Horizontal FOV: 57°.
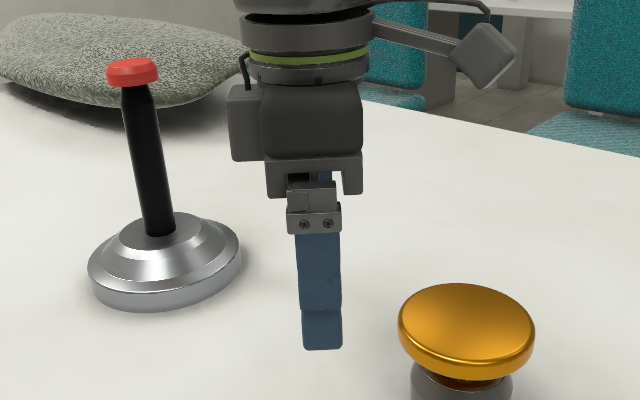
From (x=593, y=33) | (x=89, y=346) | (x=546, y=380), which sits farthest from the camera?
(x=593, y=33)

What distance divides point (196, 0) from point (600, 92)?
3.285 m

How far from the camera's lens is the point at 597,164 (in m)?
0.800

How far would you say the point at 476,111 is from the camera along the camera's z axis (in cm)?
338.7

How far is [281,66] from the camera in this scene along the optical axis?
287 mm

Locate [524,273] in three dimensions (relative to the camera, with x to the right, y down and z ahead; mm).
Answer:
(197, 71, 569)

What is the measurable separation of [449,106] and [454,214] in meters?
2.932

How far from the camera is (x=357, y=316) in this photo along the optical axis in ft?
1.707

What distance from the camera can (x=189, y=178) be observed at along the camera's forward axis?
82.2cm

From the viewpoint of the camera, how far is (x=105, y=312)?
0.543 m

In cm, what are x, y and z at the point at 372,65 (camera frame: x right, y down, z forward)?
(16.7, -42.7, 187.8)

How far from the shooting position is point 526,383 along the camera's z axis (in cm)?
43.7

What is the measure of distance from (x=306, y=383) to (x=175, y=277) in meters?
0.169

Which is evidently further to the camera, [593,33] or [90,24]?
[593,33]

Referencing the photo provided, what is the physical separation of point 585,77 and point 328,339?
4.758ft

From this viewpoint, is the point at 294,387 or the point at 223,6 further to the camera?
the point at 223,6

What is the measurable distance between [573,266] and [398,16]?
131.8 centimetres

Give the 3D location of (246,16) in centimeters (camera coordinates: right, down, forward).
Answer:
(-3.9, -9.8, 31.5)

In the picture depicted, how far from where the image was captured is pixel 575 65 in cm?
153.5

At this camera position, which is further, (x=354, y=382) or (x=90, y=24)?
(x=90, y=24)

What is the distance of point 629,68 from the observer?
144.6 centimetres

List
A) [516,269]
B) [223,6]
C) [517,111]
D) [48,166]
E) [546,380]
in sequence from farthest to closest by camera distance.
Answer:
[223,6]
[517,111]
[48,166]
[516,269]
[546,380]

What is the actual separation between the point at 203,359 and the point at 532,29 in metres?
3.632
